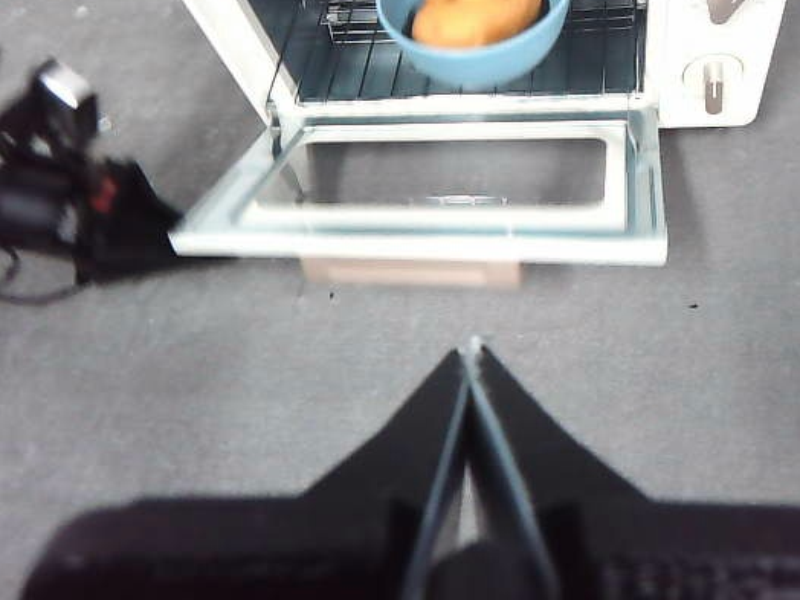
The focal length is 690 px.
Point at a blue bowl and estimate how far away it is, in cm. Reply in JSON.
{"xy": [474, 69], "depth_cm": 42.1}
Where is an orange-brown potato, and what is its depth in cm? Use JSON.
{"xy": [481, 3], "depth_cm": 42.0}
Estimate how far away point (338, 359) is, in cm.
46.1
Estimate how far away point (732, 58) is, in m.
0.422
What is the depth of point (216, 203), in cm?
48.1
